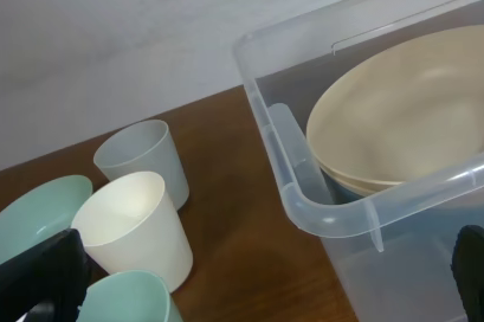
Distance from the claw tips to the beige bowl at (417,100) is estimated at 0.308 meters.
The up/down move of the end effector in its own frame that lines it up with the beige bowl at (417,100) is 0.079 meters down.
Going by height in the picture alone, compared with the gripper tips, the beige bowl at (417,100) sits higher.
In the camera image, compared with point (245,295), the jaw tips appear higher.
